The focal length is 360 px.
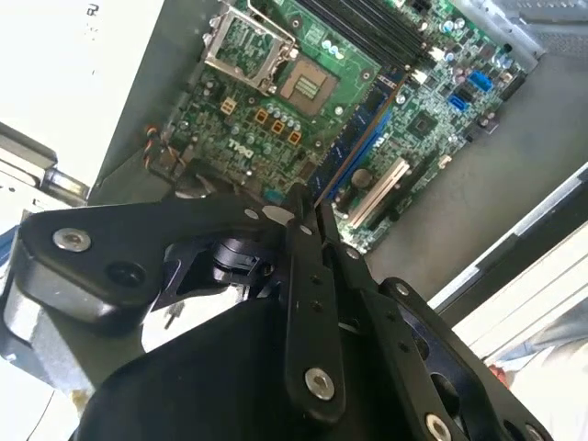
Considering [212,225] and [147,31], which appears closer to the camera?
[212,225]

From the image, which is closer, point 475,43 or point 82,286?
point 82,286

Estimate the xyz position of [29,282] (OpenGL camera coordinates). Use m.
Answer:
(-0.048, -0.011, -0.065)

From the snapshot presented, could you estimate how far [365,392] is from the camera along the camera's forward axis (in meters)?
0.072

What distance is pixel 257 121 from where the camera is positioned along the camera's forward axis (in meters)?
0.344

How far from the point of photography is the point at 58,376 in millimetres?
64

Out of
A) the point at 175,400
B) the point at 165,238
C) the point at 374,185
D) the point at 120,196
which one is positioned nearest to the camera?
the point at 175,400

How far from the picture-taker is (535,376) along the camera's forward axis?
868mm

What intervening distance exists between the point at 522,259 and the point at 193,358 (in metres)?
0.233

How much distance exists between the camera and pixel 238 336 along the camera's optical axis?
0.075 metres

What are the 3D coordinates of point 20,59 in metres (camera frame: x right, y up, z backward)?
(-0.144, 0.085, -0.189)

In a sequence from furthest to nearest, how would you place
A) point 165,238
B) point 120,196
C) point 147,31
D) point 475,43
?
point 475,43, point 120,196, point 147,31, point 165,238

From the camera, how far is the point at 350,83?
0.326m

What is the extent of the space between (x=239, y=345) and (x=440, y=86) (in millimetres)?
324

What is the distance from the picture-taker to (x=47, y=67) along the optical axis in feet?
0.626

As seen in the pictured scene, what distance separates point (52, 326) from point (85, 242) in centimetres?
1.7

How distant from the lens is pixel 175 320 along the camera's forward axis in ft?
1.550

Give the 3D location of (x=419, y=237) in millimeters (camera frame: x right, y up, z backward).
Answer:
(121, -17, -348)

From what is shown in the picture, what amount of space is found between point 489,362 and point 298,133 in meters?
0.465

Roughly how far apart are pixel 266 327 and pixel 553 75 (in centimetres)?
33.6

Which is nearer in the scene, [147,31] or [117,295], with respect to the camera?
[117,295]

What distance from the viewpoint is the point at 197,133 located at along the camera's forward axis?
1.153 ft

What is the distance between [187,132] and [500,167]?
0.281m
